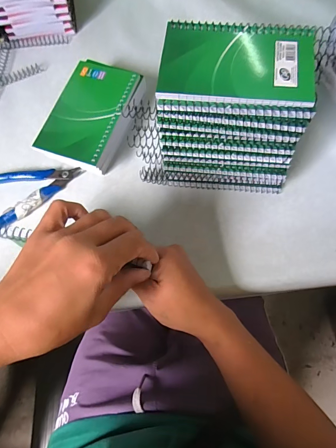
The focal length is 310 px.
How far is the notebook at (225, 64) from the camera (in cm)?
26.6
